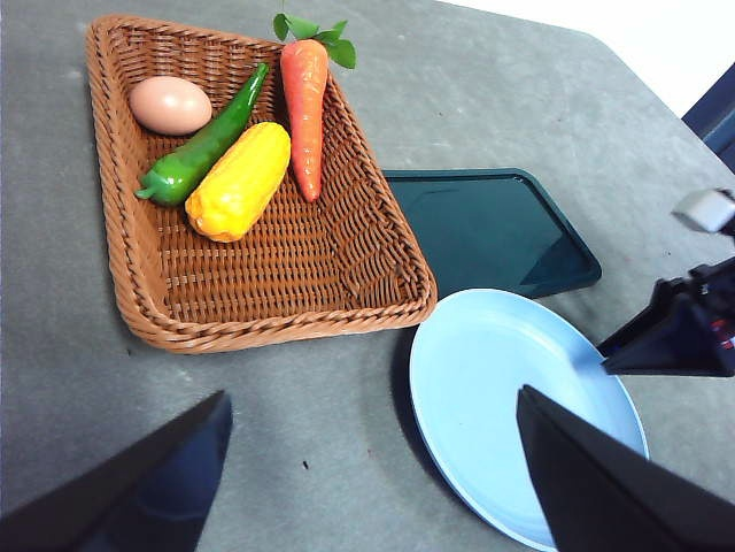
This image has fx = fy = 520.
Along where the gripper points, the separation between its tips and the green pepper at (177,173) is 24.7 centimeters.
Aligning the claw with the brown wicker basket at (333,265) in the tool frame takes 3.4 centimeters left and 6.2 centimeters down.
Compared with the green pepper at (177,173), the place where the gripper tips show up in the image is lower.
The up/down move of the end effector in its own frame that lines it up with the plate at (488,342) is 12.9 centimeters down.
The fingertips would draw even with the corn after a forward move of 23.3 centimeters.
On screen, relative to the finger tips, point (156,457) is lower.
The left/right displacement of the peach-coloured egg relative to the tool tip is 15.3 centimeters left.
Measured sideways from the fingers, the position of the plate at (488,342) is 9.1 centimeters right.
